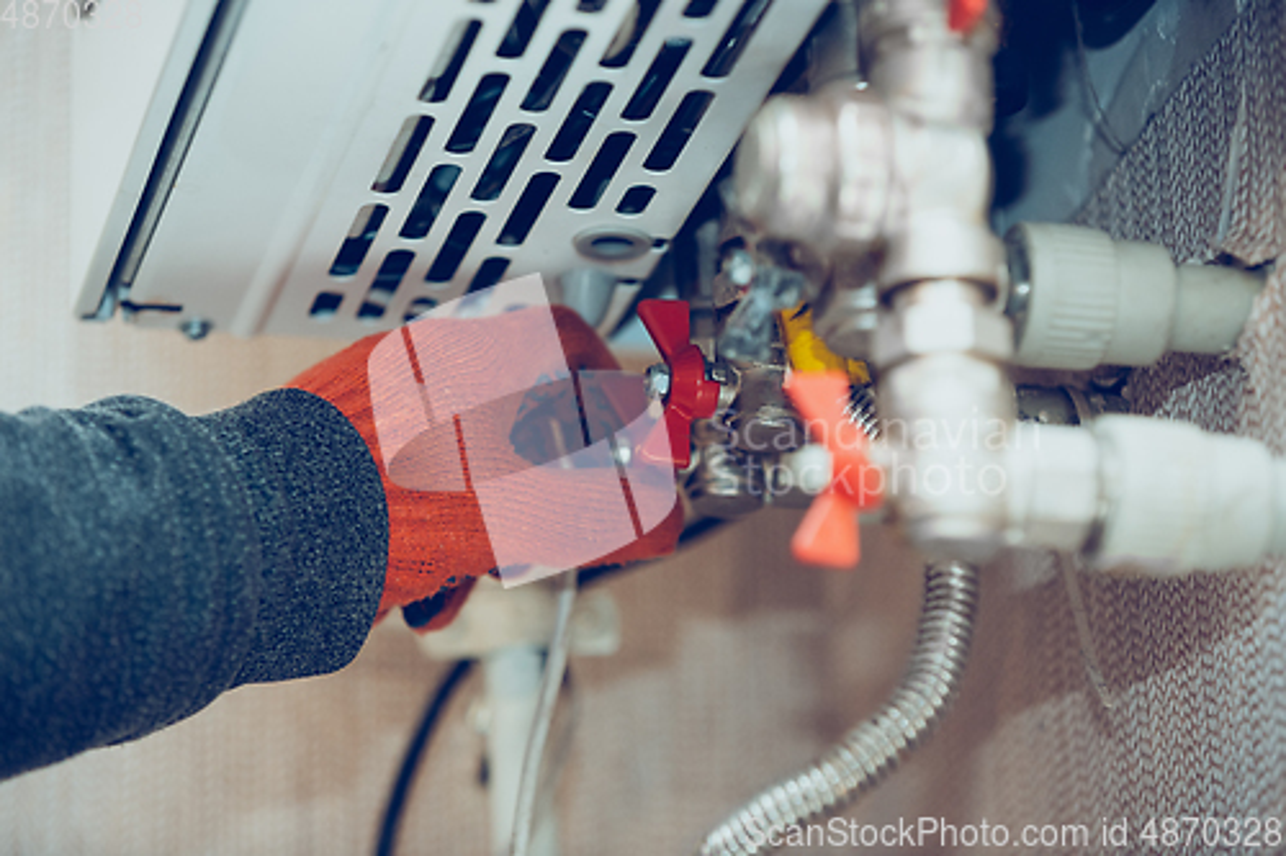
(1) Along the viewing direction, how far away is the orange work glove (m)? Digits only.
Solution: 0.460
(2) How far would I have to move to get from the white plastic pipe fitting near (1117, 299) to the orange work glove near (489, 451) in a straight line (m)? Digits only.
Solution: 0.198
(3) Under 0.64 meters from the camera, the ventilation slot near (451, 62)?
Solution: Yes.
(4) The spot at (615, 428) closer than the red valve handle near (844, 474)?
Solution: No.
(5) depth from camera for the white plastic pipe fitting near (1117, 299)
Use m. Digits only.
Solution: 0.386
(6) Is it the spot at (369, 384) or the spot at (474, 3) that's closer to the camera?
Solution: spot at (474, 3)
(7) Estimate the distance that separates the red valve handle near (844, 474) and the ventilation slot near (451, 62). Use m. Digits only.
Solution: 0.168
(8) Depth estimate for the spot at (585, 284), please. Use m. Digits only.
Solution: 0.512
